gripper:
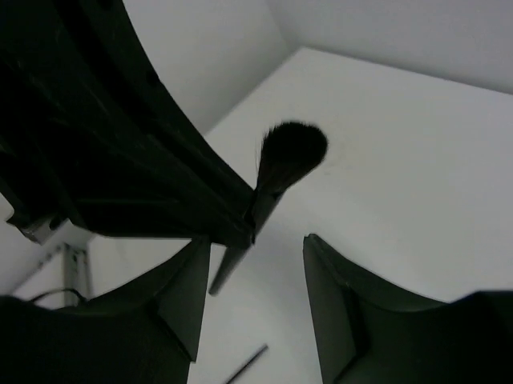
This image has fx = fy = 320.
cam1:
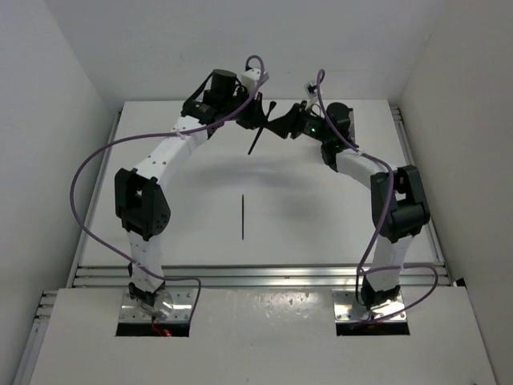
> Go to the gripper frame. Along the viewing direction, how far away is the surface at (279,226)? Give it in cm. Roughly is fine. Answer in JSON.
{"result_cm": 48}
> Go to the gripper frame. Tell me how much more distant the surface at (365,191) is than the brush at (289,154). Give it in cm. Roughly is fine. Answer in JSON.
{"result_cm": 34}
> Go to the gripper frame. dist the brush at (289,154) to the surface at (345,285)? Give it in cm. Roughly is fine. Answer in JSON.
{"result_cm": 4}
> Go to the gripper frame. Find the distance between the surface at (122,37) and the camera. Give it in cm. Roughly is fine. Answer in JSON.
{"result_cm": 12}
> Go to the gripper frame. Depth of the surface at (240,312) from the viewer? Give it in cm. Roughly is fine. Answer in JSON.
{"result_cm": 42}
